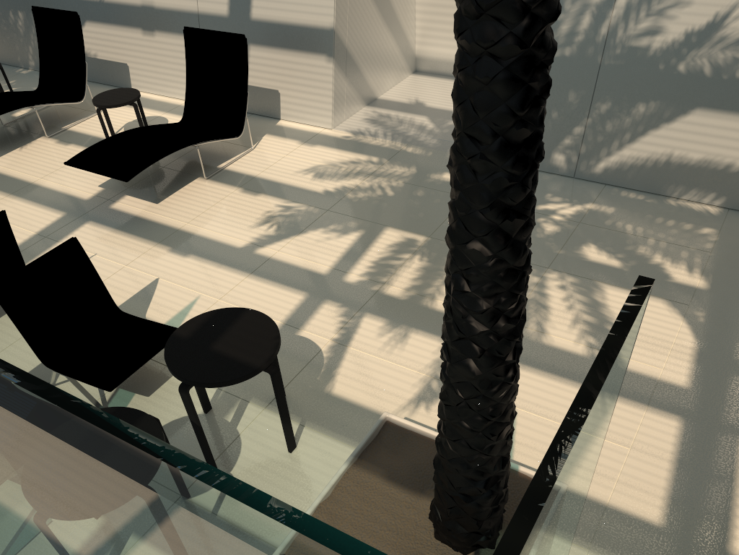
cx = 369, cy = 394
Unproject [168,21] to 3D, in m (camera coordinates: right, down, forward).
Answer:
(-2.59, -4.81, 8.12)

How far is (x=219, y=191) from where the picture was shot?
6668mm

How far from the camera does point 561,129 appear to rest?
6.26m

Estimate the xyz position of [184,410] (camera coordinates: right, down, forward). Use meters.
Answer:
(-1.30, 0.11, 4.41)

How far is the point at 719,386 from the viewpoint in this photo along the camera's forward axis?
426 cm

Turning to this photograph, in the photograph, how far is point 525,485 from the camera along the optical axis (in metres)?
3.02

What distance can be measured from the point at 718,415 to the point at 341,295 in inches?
115

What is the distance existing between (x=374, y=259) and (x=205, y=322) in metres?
2.17

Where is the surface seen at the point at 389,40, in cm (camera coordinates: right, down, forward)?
(25, -451, 801)

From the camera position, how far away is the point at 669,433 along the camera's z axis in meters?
4.00

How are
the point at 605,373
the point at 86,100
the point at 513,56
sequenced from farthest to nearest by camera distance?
the point at 86,100 > the point at 513,56 > the point at 605,373

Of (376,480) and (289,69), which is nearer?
(376,480)

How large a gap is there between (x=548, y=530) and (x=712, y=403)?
13.3 feet

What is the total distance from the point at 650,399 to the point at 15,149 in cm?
782

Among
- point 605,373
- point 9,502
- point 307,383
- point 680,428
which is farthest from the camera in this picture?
point 307,383

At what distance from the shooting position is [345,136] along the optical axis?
7.46 metres

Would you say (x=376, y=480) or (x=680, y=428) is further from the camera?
(x=680, y=428)

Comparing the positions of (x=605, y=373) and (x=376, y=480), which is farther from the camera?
(x=376, y=480)

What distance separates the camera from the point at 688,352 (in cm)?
451

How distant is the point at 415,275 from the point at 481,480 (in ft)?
10.6

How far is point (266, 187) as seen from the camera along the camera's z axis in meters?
6.67

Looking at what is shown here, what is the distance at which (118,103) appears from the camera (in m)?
7.24

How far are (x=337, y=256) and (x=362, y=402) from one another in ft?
6.04
